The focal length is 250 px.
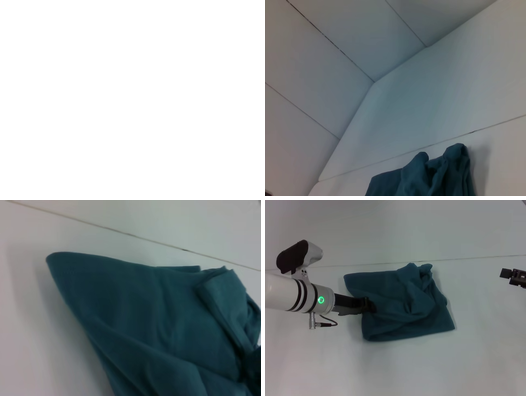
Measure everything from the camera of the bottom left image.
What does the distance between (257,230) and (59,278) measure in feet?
1.899

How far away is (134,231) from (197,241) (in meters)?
0.139

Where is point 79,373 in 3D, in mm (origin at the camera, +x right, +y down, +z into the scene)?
(-39, 59, 201)

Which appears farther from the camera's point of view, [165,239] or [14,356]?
[165,239]

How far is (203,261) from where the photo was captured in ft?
1.312

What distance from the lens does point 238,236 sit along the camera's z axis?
0.535 metres

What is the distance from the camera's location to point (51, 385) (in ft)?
0.606

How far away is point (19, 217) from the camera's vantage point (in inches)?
9.50

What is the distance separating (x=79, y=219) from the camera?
284mm

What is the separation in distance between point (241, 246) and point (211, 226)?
88mm

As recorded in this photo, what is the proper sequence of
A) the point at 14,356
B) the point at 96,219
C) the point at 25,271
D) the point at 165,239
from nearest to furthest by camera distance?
the point at 14,356
the point at 25,271
the point at 96,219
the point at 165,239

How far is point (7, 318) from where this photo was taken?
0.189 meters

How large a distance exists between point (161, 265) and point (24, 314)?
194 mm

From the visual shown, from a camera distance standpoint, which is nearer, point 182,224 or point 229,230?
point 182,224

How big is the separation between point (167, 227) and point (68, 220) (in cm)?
17.1

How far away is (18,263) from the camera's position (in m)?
0.216

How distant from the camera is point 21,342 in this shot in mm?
187

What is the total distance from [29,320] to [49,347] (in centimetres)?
2.7

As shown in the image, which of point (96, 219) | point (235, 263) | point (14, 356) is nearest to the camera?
point (14, 356)

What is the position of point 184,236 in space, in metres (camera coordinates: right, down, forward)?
(0.091, -0.103, 0.403)

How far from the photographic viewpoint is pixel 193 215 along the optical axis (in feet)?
1.492

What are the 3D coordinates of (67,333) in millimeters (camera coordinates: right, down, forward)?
(-51, 28, 211)

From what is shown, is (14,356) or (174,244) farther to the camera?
(174,244)
